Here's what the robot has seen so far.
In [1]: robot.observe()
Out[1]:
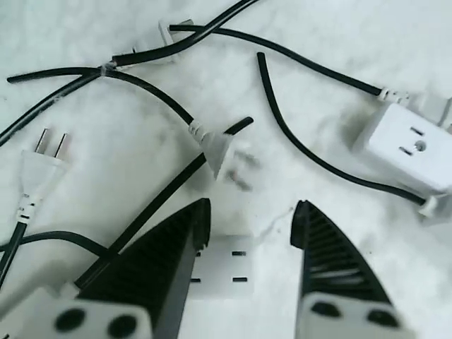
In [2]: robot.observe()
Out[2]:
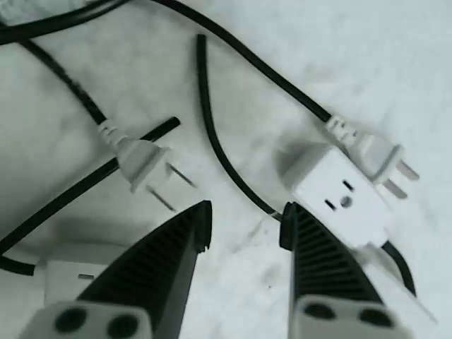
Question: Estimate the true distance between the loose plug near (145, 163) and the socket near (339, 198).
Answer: Best guess: 8.8cm.

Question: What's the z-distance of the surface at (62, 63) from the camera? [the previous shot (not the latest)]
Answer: Somewhere near 19.3cm.

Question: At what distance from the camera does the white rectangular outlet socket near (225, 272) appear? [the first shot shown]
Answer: Depth: 16.6cm.

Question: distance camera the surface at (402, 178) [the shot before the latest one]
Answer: Looks like 15.9cm.

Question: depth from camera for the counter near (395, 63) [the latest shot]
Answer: Roughly 15.8cm.

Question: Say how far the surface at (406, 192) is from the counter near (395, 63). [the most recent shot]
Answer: The distance is about 6.6cm.

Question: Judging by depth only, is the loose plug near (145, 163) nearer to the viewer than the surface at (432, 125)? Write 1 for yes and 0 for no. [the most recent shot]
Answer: 1

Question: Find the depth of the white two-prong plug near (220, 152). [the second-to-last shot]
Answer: The depth is 16.3cm.

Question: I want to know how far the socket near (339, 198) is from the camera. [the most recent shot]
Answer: I'd estimate 14.4cm.

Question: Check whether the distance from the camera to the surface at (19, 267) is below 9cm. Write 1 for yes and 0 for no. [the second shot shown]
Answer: 0

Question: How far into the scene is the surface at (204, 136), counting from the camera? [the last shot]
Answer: I'd say 15.5cm.

